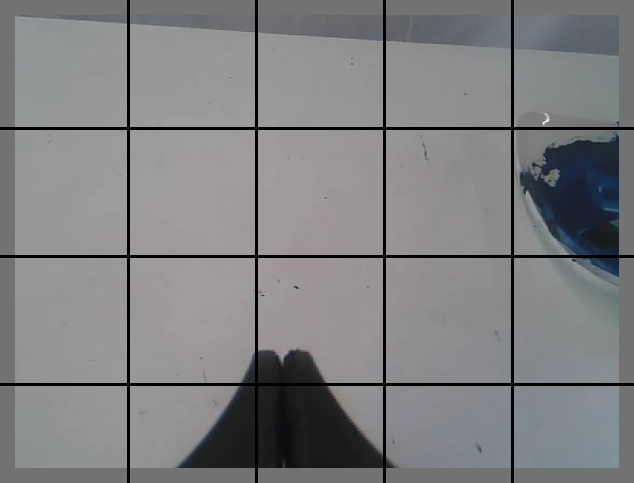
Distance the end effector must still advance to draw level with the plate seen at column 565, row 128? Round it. roughly 36 centimeters
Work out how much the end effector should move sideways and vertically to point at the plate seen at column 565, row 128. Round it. right 25 centimeters / up 1 centimeter
